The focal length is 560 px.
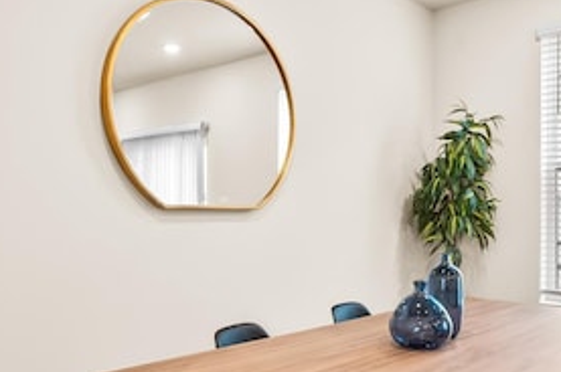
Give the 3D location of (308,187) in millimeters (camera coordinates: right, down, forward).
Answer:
(179, 23, 3303)

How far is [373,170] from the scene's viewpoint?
3734 mm

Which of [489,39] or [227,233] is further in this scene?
[489,39]

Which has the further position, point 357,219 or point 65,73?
point 357,219

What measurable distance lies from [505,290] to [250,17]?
242 cm

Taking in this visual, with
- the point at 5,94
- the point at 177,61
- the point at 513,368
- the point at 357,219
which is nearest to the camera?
the point at 513,368

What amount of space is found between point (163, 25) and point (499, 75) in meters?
2.33

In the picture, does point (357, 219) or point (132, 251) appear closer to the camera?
point (132, 251)

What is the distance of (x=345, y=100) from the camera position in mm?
3580

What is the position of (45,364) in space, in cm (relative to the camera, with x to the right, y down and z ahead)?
(-91, 71, 222)

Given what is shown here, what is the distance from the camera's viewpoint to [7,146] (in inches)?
87.0

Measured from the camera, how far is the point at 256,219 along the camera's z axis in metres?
3.01

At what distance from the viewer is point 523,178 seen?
371 centimetres

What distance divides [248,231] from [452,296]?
1.23 m

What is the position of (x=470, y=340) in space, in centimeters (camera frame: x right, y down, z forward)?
(70, 57, 194)

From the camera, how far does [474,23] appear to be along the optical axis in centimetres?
407

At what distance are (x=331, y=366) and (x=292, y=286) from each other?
1.52 meters

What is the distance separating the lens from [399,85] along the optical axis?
157 inches

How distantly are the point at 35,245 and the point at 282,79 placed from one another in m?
1.54

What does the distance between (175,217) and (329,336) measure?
1.00 metres

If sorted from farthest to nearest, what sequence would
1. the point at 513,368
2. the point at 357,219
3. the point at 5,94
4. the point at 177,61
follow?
the point at 357,219, the point at 177,61, the point at 5,94, the point at 513,368

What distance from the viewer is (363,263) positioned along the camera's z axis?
3.60 meters

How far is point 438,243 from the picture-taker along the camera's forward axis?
397 centimetres
